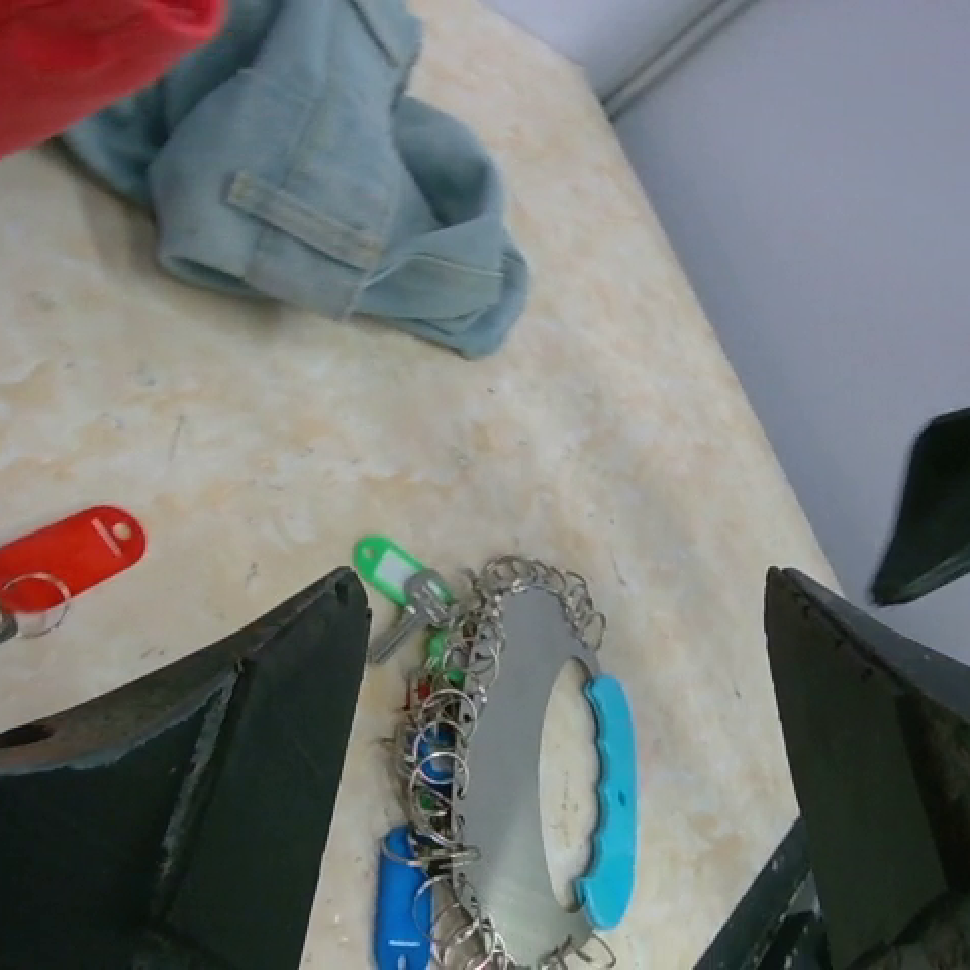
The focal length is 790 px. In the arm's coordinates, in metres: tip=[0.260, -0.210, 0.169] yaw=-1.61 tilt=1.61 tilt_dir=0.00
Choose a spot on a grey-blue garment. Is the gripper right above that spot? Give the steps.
Grey-blue garment: at (302, 182)
Going straight down, the gripper lands at: (195, 807)
Gap right in the picture ≈ -0.062 m (measured parallel to the ground, though from here the point appears right of the landing spot)
Gap up in the picture ≈ 0.194 m
Picture right, in the arm's axes = (cos(yaw), sin(yaw)) = (cos(-1.61), sin(-1.61)) = (-0.039, -0.999)
Picture up, in the arm's axes = (-sin(yaw), cos(yaw)) = (0.999, -0.039)
Move = gap right * picture right + gap up * picture up = -0.062 * (-0.039, -0.999) + 0.194 * (0.999, -0.039) = (0.196, 0.054) m
Goal = tip + move = (0.260, -0.210) + (0.196, 0.054) = (0.456, -0.156) m
Distance to move = sqrt(0.196^2 + 0.054^2) = 0.203 m
Lined up (within 0.02 m)? 0.203 >= 0.02, so no
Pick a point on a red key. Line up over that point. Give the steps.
Red key: at (47, 566)
Going straight down, the gripper lands at: (195, 807)
Gap right in the picture ≈ -0.066 m
Gap up in the picture ≈ 0.048 m
Picture right, in the arm's axes = (cos(yaw), sin(yaw)) = (cos(-1.61), sin(-1.61)) = (-0.039, -0.999)
Picture up, in the arm's axes = (-sin(yaw), cos(yaw)) = (0.999, -0.039)
Move = gap right * picture right + gap up * picture up = -0.066 * (-0.039, -0.999) + 0.048 * (0.999, -0.039) = (0.051, 0.064) m
Goal = tip + move = (0.260, -0.210) + (0.051, 0.064) = (0.311, -0.146) m
Distance to move = sqrt(0.051^2 + 0.064^2) = 0.082 m
Lined up already (within 0.02 m)? 0.082 >= 0.02, so no
